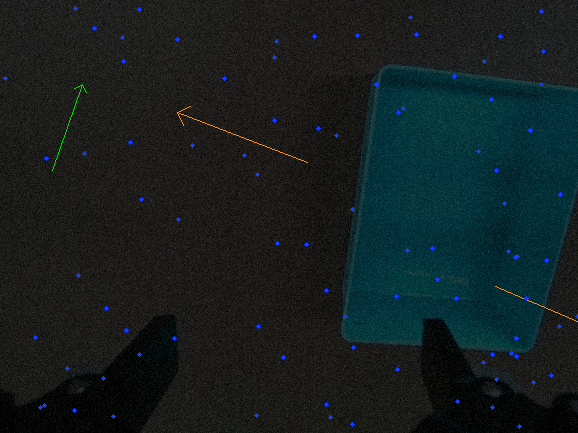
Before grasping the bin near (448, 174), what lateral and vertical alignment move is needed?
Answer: Right by 0.167m; up by 0.017m
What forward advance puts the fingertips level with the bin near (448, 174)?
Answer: ~0.386m
